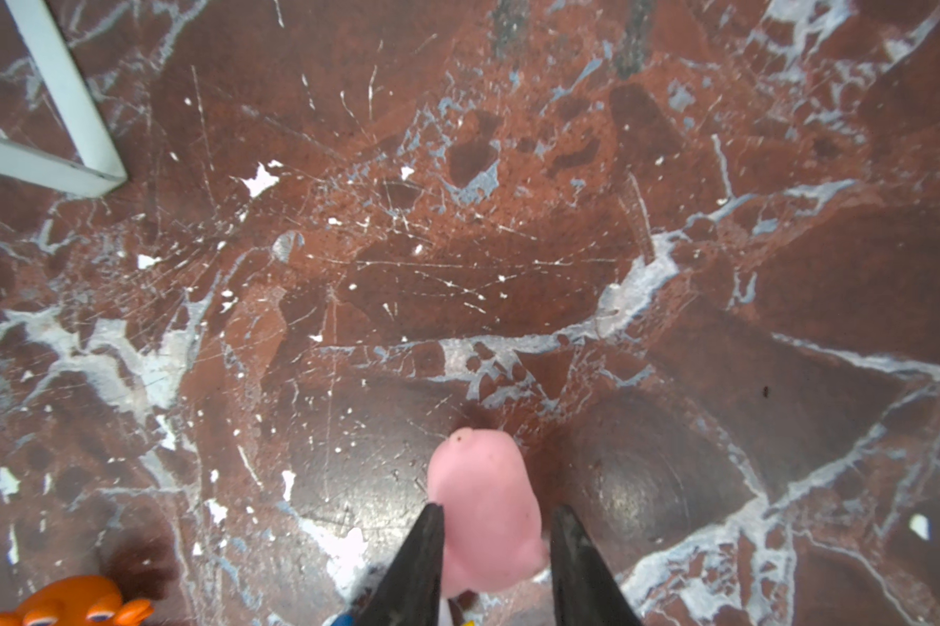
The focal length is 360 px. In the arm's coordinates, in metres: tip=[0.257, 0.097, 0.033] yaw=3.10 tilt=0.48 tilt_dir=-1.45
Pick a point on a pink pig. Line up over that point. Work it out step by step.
Pink pig: pixel (493, 550)
Where the gripper would land: (489, 514)
Error right in the image ≈ 0.001 m
Error up in the image ≈ -0.010 m
Image right, in the arm's axes = (cos(yaw), sin(yaw)) = (cos(3.10), sin(3.10)) = (-0.999, 0.042)
Image up, in the arm's axes = (-sin(yaw), cos(yaw)) = (-0.042, -0.999)
Move = error right · image right + error up · image up = 0.001 · (-0.999, 0.042) + (-0.010) · (-0.042, -0.999) = (-0.001, 0.010) m
Target = tip + move = (0.257, 0.097) + (-0.001, 0.010) = (0.256, 0.107) m
Distance to move = √((-0.001)² + 0.010²) = 0.010 m
Lined up to begin with (within 0.02 m)? 0.010 < 0.02, so yes
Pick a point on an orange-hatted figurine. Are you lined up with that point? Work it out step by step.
Orange-hatted figurine: pixel (79, 603)
Where the gripper would land: (489, 514)
Error right in the image ≈ -0.129 m
Error up in the image ≈ -0.033 m
Image right, in the arm's axes = (cos(yaw), sin(yaw)) = (cos(3.10), sin(3.10)) = (-0.999, 0.042)
Image up, in the arm's axes = (-sin(yaw), cos(yaw)) = (-0.042, -0.999)
Move = error right · image right + error up · image up = -0.129 · (-0.999, 0.042) + (-0.033) · (-0.042, -0.999) = (0.130, 0.028) m
Target = tip + move = (0.257, 0.097) + (0.130, 0.028) = (0.387, 0.125) m
Distance to move = √(0.130² + 0.028²) = 0.133 m
Lined up (within 0.02 m)? 0.133 ≥ 0.02, so no
